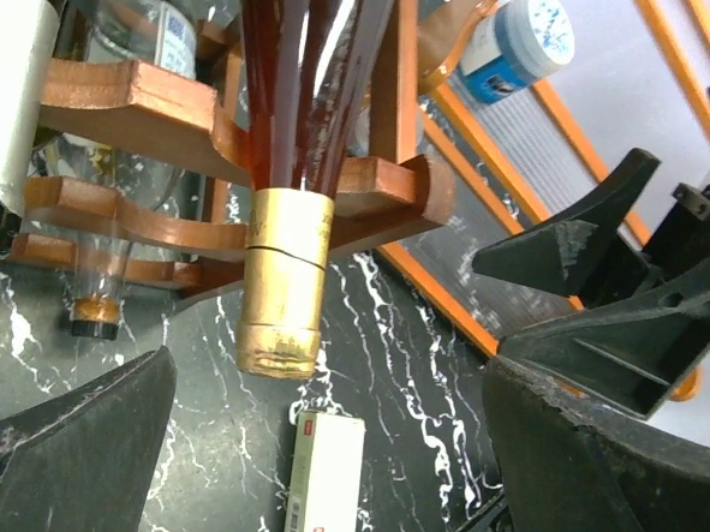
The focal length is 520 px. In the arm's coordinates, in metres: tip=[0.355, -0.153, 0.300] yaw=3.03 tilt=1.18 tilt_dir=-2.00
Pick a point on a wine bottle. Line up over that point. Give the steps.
Wine bottle: at (310, 39)
Going straight down, the gripper lands at: (276, 359)
Offset right in the image ≈ -0.002 m
Offset up in the image ≈ 0.106 m
Image right, in the arm's axes = (cos(yaw), sin(yaw)) = (cos(3.03), sin(3.03)) = (-0.994, 0.111)
Image up, in the arm's axes = (-sin(yaw), cos(yaw)) = (-0.111, -0.994)
Move = offset right × image right + offset up × image up = -0.002 × (-0.994, 0.111) + 0.106 × (-0.111, -0.994) = (-0.010, -0.106) m
Target = tip + move = (0.355, -0.153) + (-0.010, -0.106) = (0.345, -0.259) m
Distance to move = √((-0.010)² + (-0.106)²) = 0.106 m
Lined up before moving (within 0.02 m)? 0.106 ≥ 0.02, so no
